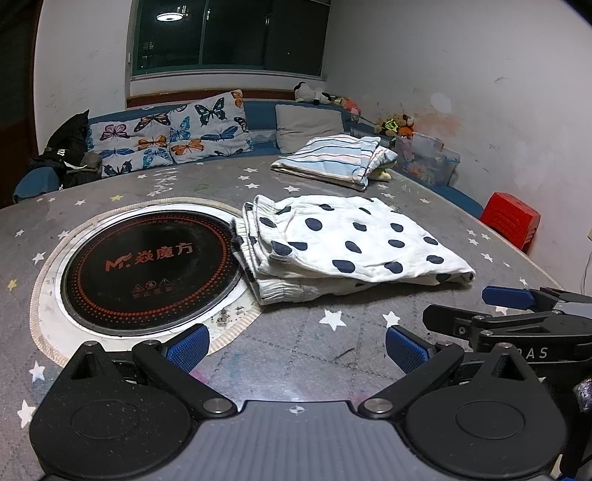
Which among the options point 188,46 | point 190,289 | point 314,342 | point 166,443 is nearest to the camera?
point 166,443

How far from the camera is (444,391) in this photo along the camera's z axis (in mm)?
60

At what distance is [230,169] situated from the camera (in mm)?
552

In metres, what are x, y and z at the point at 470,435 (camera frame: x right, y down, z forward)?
(0.037, 0.038, 0.042)

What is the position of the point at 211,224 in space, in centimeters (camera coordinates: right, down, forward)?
(-12.0, -4.8, 36.7)

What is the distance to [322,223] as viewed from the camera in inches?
12.35

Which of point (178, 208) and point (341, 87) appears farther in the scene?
point (341, 87)

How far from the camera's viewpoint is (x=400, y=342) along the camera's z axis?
12.2cm

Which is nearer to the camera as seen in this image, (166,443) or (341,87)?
(166,443)

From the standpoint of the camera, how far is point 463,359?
0.083 metres

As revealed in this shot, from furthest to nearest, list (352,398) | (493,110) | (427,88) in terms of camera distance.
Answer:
1. (427,88)
2. (493,110)
3. (352,398)

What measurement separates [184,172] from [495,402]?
1.943ft

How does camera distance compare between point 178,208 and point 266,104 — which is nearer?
point 178,208

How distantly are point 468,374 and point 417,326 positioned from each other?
17.9 centimetres

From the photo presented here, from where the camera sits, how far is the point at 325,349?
0.720 ft

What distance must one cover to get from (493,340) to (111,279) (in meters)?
0.345

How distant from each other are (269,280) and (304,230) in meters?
0.081

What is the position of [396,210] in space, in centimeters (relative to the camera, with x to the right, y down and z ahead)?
(17.9, -8.9, 47.2)

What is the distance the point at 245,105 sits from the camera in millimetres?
1842

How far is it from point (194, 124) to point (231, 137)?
29.1 cm

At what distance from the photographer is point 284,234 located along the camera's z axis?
11.08 inches

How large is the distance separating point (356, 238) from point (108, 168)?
1.715 metres

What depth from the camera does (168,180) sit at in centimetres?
48.7
